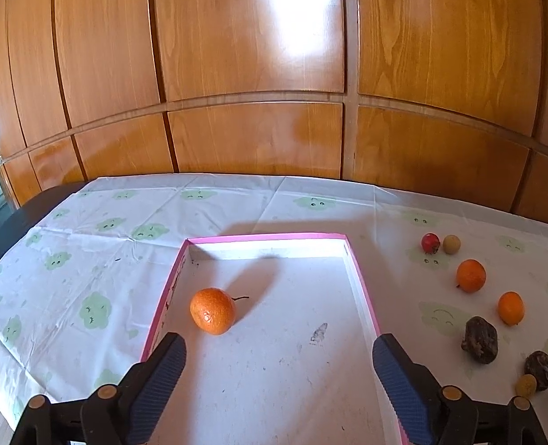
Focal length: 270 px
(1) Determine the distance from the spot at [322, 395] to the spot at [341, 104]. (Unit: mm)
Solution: Approx. 441 millimetres
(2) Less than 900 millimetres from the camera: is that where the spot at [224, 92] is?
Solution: Yes
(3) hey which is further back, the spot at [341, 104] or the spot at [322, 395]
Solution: The spot at [341, 104]
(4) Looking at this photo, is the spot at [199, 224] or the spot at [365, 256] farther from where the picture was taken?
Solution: The spot at [199, 224]
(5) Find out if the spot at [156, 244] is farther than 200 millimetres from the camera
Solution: Yes
